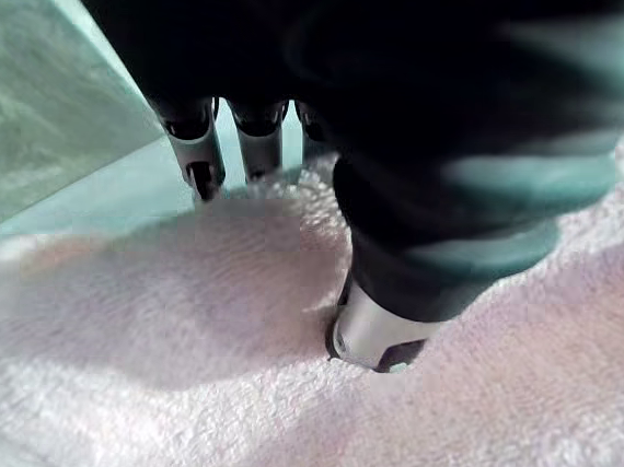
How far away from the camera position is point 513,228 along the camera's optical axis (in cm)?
6.1

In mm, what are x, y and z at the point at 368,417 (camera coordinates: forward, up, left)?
(110, -62, -19)

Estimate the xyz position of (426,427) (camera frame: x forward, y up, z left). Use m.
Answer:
(0.107, -0.064, -0.038)

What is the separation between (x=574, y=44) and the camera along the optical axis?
4.4cm

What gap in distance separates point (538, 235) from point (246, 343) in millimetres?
91

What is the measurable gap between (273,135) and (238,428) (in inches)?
4.12

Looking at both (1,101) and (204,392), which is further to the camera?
(1,101)

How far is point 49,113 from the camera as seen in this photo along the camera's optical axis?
156mm

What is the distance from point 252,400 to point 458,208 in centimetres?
9.4

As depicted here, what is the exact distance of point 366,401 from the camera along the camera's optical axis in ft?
0.36

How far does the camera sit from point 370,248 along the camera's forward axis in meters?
0.07

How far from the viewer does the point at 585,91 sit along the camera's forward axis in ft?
0.15

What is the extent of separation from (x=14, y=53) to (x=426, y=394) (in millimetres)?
206

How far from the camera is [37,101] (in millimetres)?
151

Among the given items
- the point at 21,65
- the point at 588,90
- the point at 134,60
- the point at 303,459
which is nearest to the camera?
the point at 588,90

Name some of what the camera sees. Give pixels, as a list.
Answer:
- pink towel (169, 333)

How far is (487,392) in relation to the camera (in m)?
0.10

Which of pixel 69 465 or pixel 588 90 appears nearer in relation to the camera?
pixel 588 90
